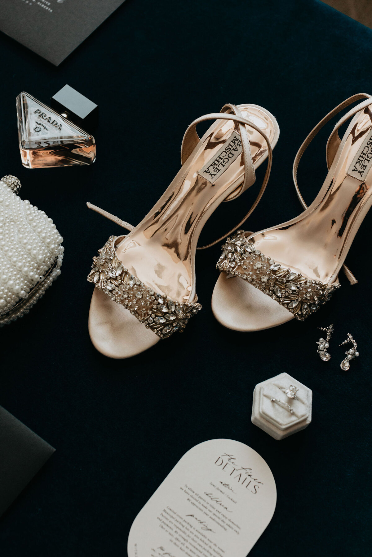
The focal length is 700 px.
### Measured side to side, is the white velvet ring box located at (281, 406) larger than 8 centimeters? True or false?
false

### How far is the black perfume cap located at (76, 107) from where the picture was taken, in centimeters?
57 centimeters

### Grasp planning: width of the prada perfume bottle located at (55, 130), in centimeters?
6 centimeters

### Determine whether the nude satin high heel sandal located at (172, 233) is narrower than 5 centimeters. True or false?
false

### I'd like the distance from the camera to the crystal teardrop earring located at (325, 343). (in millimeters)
535 millimeters

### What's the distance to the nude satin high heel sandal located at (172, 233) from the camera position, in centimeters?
53 centimeters

